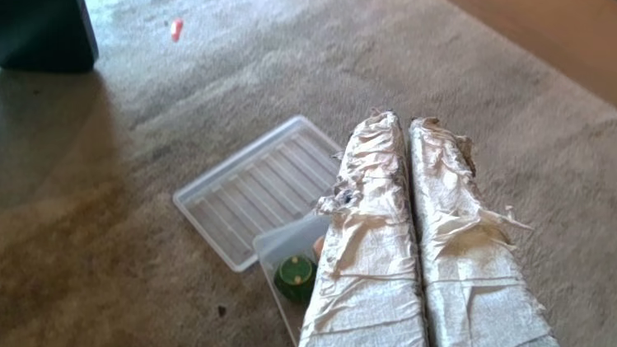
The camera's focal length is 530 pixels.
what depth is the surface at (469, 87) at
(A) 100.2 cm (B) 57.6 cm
(A)
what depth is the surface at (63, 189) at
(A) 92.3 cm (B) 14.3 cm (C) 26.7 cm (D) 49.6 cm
(A)
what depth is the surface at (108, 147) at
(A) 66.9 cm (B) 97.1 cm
(B)
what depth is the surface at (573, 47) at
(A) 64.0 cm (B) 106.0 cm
(B)
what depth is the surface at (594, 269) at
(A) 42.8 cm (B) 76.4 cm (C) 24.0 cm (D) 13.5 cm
(B)
